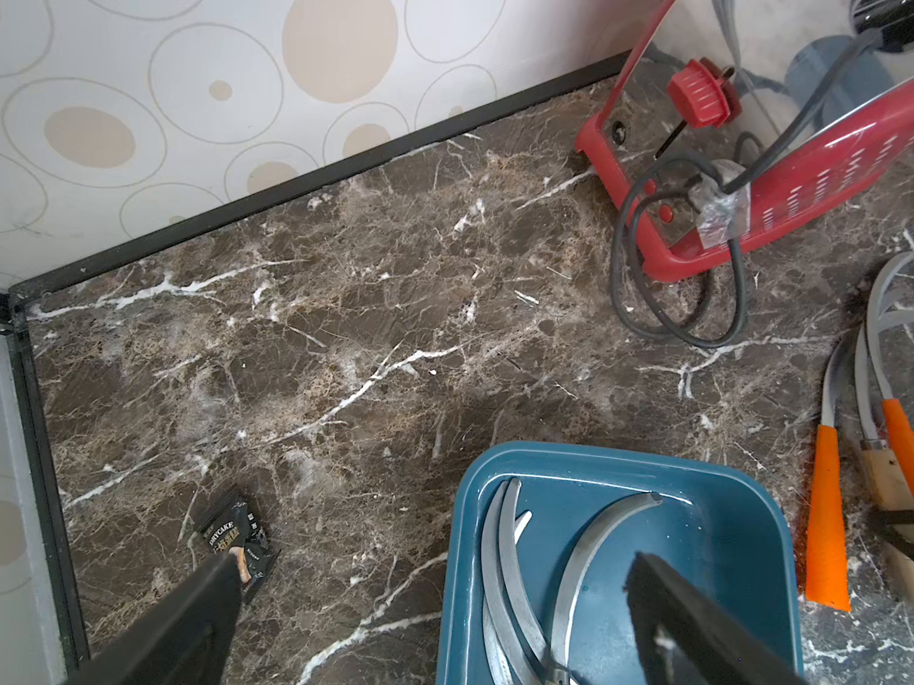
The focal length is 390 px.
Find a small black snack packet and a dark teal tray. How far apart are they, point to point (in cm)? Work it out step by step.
Small black snack packet: at (230, 529), depth: about 33.3 cm
Dark teal tray: at (716, 529), depth: about 33.9 cm
Gap across the image: about 41.5 cm
Depth gap = 33.9 - 33.3 = 0.6 cm
Straight-line distance = sqrt(gap across the image^2 + depth gap^2) = sqrt(41.5^2 + 0.6^2) = 41.5 cm
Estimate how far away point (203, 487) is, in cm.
36.0
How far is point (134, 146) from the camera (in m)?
0.35
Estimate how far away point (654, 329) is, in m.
0.39
